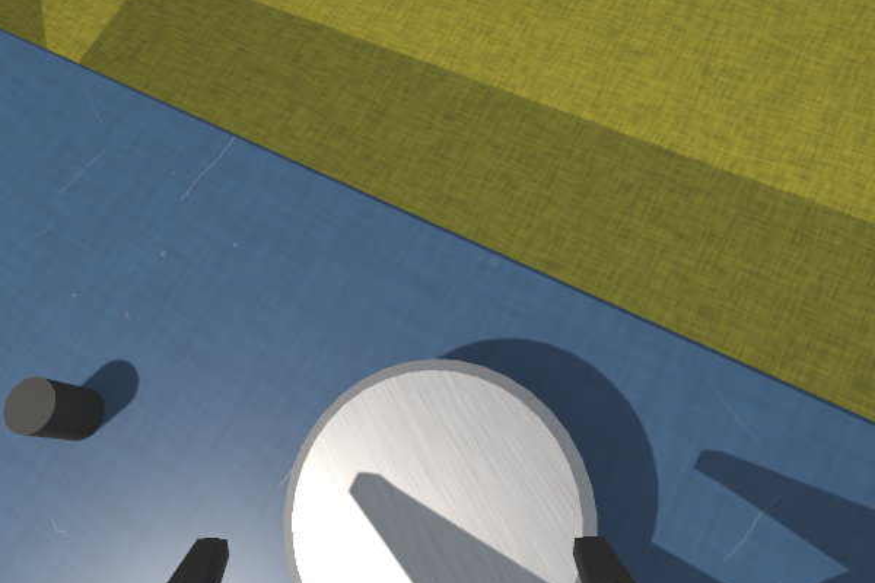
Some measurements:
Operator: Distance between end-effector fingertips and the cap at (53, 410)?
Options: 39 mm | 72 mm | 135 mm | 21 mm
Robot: 135 mm
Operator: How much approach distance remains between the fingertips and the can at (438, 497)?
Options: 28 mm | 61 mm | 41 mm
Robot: 28 mm
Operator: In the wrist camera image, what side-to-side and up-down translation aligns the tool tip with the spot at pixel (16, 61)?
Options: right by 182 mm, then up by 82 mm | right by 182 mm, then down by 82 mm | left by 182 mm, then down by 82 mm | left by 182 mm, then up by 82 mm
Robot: left by 182 mm, then up by 82 mm
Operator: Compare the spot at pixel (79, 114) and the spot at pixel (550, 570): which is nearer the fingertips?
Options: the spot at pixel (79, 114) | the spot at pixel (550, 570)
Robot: the spot at pixel (550, 570)
